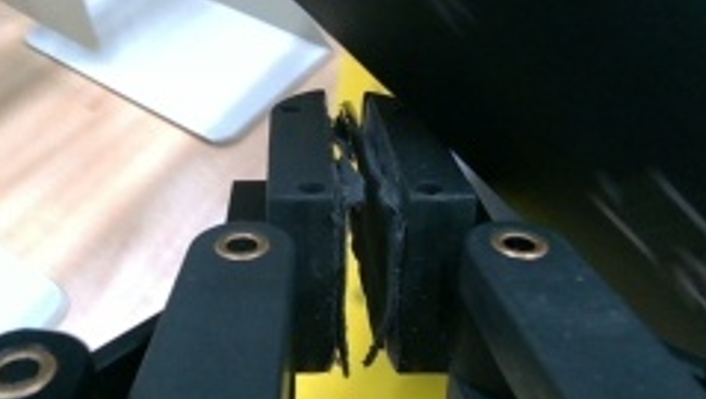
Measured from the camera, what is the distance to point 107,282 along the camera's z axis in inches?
8.79

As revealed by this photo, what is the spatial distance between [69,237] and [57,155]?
0.150 feet

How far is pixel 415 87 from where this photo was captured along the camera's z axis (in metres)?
0.100

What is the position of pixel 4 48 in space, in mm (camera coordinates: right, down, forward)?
(-174, -75, 303)

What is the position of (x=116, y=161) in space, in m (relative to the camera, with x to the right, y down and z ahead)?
(-0.099, -0.016, 0.260)

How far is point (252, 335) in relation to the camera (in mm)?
62

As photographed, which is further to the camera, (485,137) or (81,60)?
(81,60)

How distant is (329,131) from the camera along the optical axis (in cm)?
10.3

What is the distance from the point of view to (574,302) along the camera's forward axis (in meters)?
0.070

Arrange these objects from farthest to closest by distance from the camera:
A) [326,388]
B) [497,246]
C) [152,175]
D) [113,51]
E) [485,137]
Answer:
[113,51], [152,175], [326,388], [485,137], [497,246]

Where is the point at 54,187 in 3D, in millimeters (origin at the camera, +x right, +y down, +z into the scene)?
(-120, -5, 249)

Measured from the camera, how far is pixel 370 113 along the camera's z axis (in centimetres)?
11.1

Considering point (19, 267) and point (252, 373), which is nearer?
point (252, 373)

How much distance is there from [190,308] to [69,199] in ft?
0.669

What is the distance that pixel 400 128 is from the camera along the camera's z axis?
10.1 cm

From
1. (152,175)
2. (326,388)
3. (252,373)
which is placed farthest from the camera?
(152,175)

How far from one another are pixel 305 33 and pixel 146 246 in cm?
14.2

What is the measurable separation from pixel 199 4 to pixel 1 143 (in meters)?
0.128

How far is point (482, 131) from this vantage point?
0.102 m

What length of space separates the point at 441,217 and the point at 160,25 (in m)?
0.276

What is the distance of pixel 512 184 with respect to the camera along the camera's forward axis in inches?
4.38

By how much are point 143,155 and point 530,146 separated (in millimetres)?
197

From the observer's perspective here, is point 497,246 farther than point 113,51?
No
